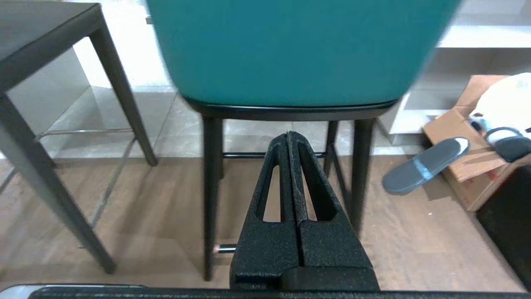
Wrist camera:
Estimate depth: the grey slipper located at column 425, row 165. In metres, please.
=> 0.935 metres.
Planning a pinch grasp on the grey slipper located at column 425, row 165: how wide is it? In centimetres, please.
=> Maybe 10.0 centimetres.
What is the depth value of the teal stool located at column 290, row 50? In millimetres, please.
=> The depth is 303 millimetres.
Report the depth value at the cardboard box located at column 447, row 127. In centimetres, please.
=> 99.2 centimetres or so.
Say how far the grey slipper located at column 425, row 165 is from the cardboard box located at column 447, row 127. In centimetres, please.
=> Best guess: 19.1 centimetres.
